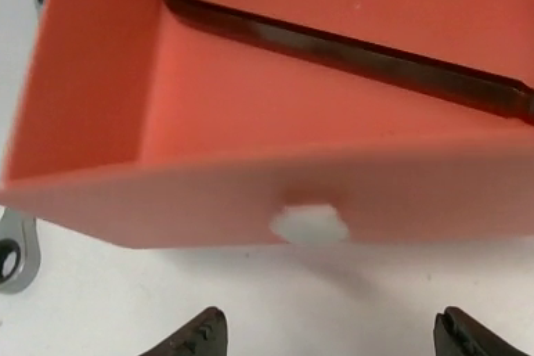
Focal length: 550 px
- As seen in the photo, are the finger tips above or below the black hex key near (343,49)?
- The finger tips appear below the black hex key near (343,49) in the photo.
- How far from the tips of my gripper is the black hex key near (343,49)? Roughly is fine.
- It measures 4 inches.
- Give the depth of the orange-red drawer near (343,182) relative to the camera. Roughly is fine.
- The camera is 5 inches from the orange-red drawer near (343,182).
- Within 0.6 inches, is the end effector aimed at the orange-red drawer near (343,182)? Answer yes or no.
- no
